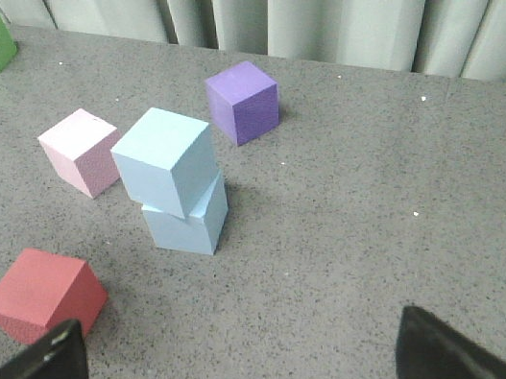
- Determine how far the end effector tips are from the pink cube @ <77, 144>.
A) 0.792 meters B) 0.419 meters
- B
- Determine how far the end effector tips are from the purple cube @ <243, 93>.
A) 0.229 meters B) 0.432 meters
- B
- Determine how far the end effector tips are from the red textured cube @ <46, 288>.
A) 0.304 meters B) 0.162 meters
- A
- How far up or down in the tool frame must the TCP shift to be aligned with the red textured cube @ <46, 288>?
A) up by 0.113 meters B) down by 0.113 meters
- B
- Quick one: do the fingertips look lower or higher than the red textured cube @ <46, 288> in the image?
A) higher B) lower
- B
